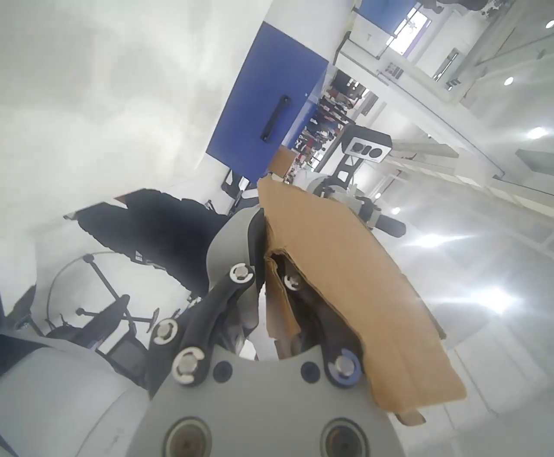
**farther from camera: the surface at (487, 316) than the surface at (65, 242)? Answer yes or no.**
Yes

**Please tell me the depth of the surface at (459, 201) as seen from the camera. (Unit: centimeters)**
482.6

**How far is the surface at (281, 10) from me, looking through this camera? (Unit: centimeters)**
172.8

**what is distance of the surface at (301, 312) to the camera
(Unit: centimeters)**
8.3

**Which one is farther, camera-wise: the surface at (307, 336) or the surface at (107, 152)?**
surface at (107, 152)

**Please compute the straight-line distance between the surface at (281, 10) and the surface at (487, 316). (Unit: centimeters)**
597.9

**how far apart the surface at (65, 242) and the surface at (301, 312)
(Unit: centimeters)**
165.5

